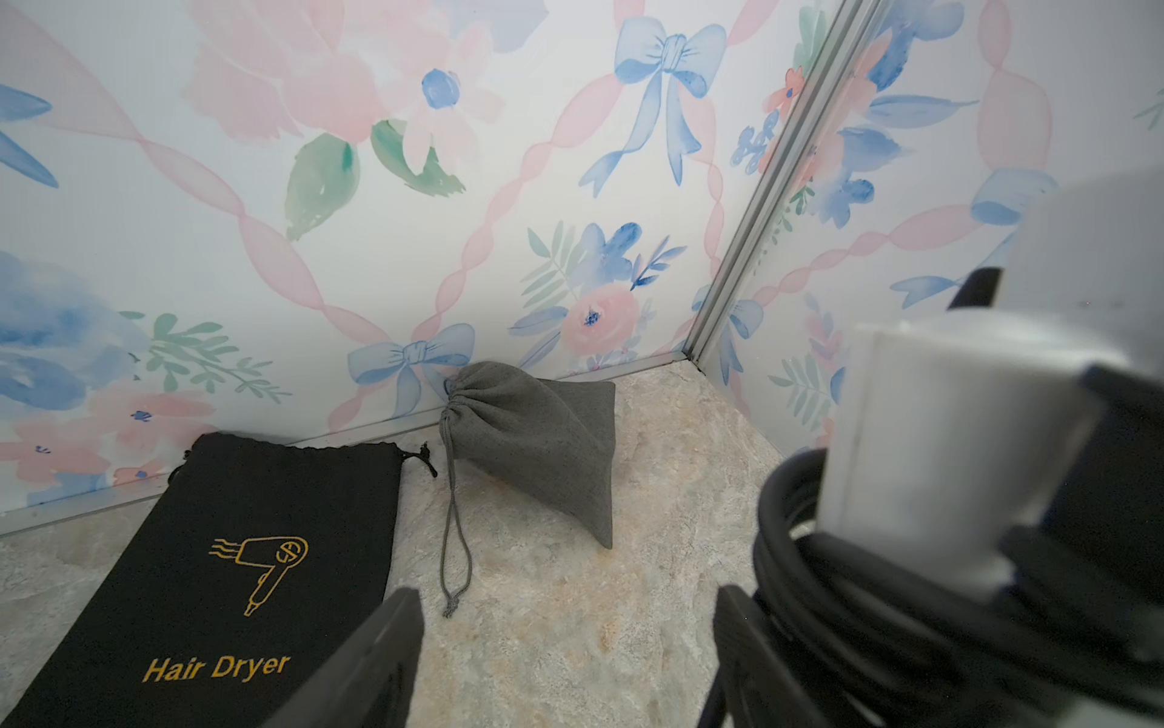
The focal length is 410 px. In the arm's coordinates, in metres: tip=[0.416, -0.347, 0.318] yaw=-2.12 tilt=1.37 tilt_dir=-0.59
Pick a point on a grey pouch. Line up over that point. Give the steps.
Grey pouch: at (541, 441)
Going straight down, the gripper lands: below the image
Gap right in the image: about 0.015 m
Gap up in the image: about 0.239 m
Image right, in the arm's axes = (cos(yaw), sin(yaw)) = (cos(-2.12), sin(-2.12)) = (-0.522, -0.853)
Image up, in the arm's axes = (-sin(yaw), cos(yaw)) = (0.853, -0.522)
Move = gap right * image right + gap up * image up = 0.015 * (-0.522, -0.853) + 0.239 * (0.853, -0.522) = (0.196, -0.138) m
Target = tip + move = (0.416, -0.347) + (0.196, -0.138) = (0.612, -0.485) m
Distance to move = sqrt(0.196^2 + (-0.138)^2) = 0.240 m
Lined up before the move (within 0.02 m)? 0.240 >= 0.02, so no
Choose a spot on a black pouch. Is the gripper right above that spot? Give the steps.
Black pouch: at (252, 568)
Going straight down, the gripper lands: below the image
Gap right in the image: about -0.214 m
Gap up in the image: about 0.129 m
Image right, in the arm's axes = (cos(yaw), sin(yaw)) = (cos(-2.12), sin(-2.12)) = (-0.522, -0.853)
Image up, in the arm's axes = (-sin(yaw), cos(yaw)) = (0.853, -0.522)
Move = gap right * image right + gap up * image up = -0.214 * (-0.522, -0.853) + 0.129 * (0.853, -0.522) = (0.222, 0.115) m
Target = tip + move = (0.416, -0.347) + (0.222, 0.115) = (0.638, -0.232) m
Distance to move = sqrt(0.222^2 + 0.115^2) = 0.250 m
Lined up (within 0.02 m)? 0.250 >= 0.02, so no
